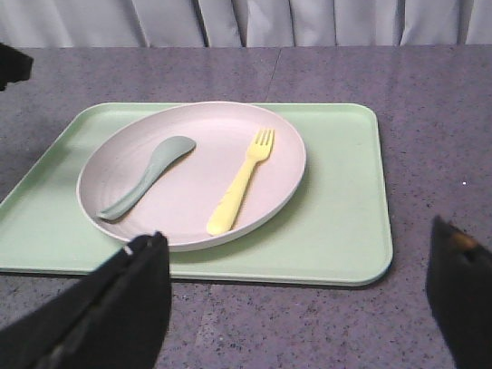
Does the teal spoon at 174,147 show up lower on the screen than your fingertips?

No.

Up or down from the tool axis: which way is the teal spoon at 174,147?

The gripper should go down.

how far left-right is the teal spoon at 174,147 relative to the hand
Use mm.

It's 129 mm to the left.

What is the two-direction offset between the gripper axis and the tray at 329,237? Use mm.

It's 33 mm to the right and 147 mm down in the gripper's frame.

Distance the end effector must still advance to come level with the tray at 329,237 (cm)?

Looks like 24.3 cm.

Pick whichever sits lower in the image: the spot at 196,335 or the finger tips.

In the image, the spot at 196,335 appears lower than the finger tips.

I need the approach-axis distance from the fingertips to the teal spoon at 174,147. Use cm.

Something like 35.8 cm.

